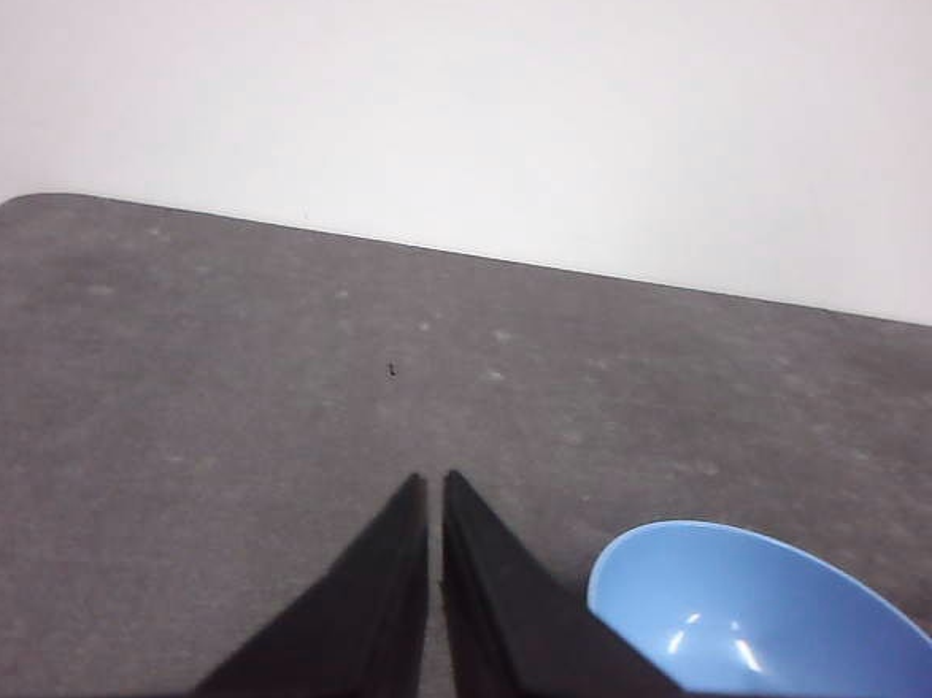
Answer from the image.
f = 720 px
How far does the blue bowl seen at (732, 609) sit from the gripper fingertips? 9.5 inches
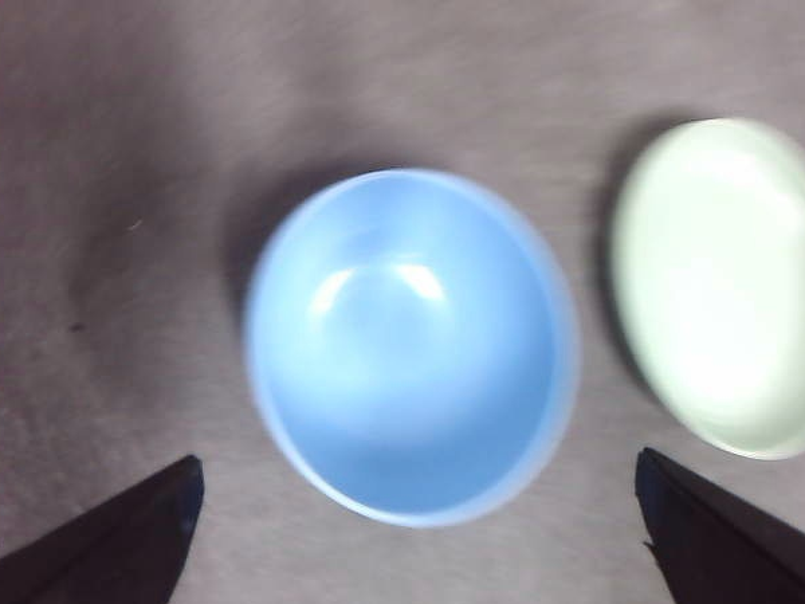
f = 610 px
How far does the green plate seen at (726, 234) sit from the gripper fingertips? 13.3 inches
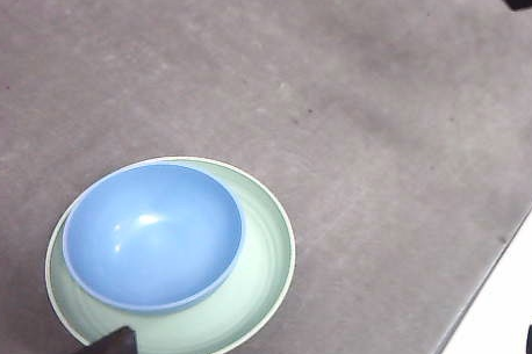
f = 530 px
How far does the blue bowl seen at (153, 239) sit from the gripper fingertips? 14.9 inches
